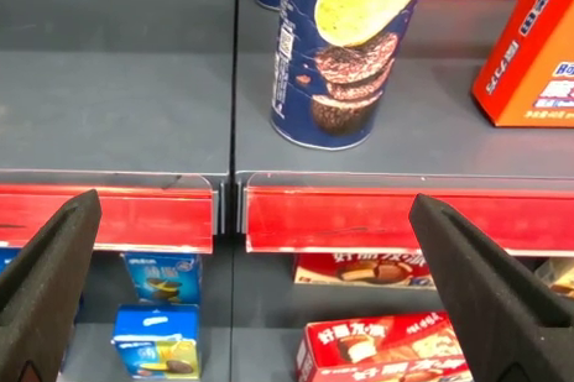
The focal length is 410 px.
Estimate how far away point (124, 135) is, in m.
0.259
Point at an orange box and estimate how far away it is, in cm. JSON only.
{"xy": [551, 80], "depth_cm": 23.3}
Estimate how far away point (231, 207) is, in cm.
24.7
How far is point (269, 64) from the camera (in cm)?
30.7
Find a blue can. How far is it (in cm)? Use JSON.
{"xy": [343, 31], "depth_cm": 19.3}
